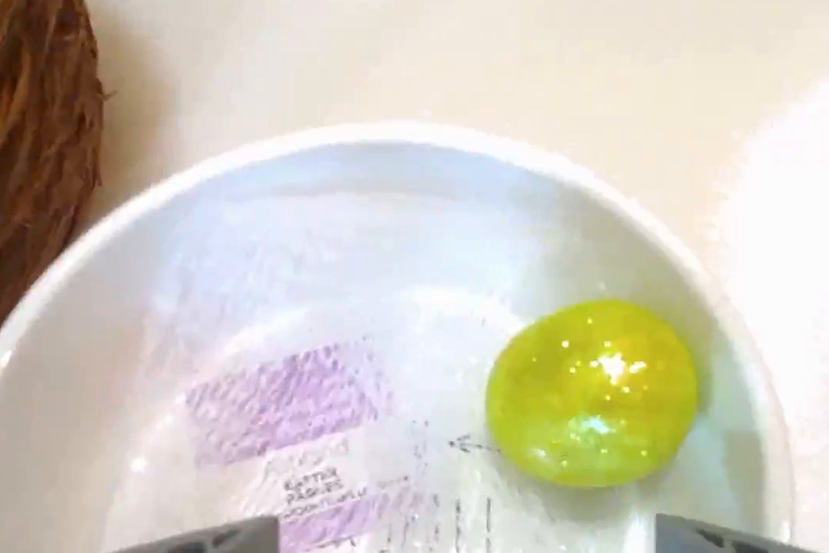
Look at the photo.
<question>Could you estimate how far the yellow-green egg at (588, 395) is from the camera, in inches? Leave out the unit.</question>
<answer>5</answer>
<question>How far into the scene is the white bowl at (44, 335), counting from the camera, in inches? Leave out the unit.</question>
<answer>5</answer>
